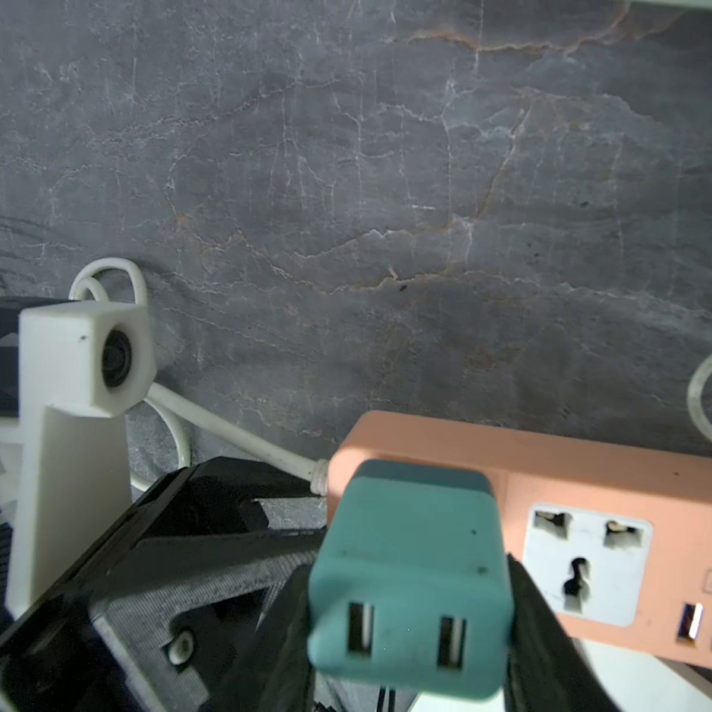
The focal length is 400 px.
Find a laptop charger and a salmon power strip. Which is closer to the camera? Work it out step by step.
Laptop charger: at (407, 573), depth ≈ 7.6 cm
Salmon power strip: at (650, 549), depth ≈ 10.5 cm
Compare the depths: 7.6 < 10.5
Closer to the camera: laptop charger
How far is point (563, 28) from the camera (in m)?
0.144
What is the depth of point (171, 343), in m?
0.267
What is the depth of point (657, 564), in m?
0.105
